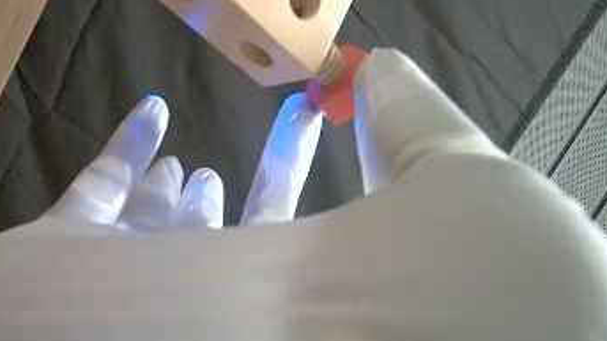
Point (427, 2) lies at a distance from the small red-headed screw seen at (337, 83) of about 69.3 centimetres.
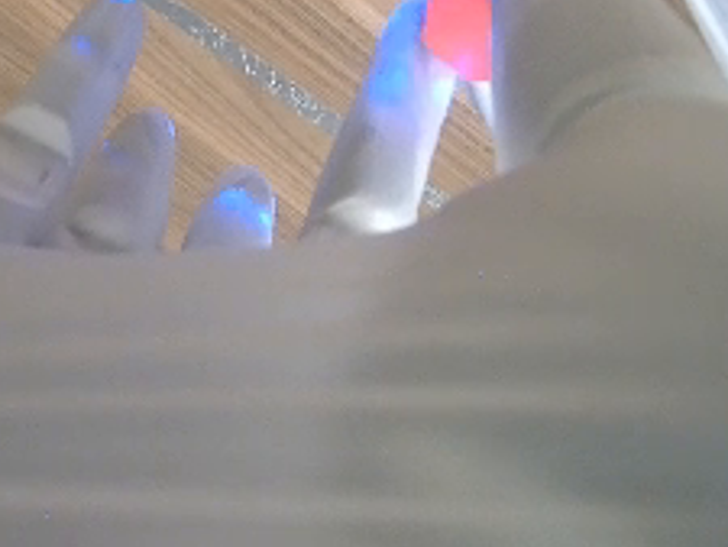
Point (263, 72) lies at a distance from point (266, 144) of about 6.0 centimetres.
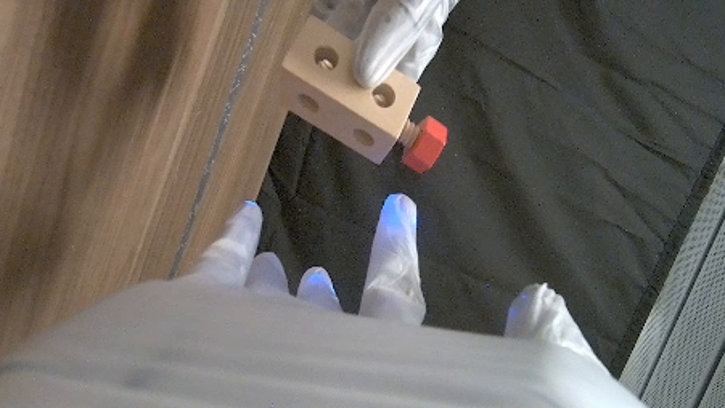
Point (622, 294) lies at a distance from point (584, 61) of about 43.3 centimetres.
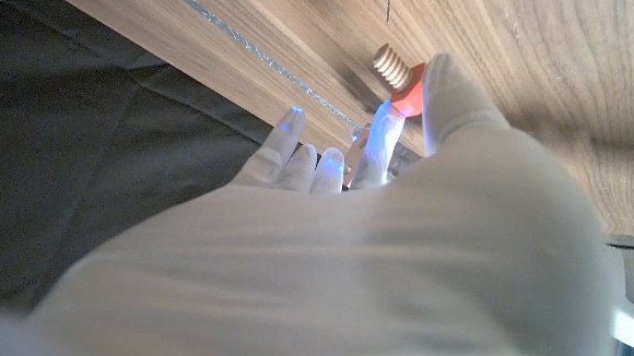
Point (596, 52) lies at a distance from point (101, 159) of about 67.3 centimetres.
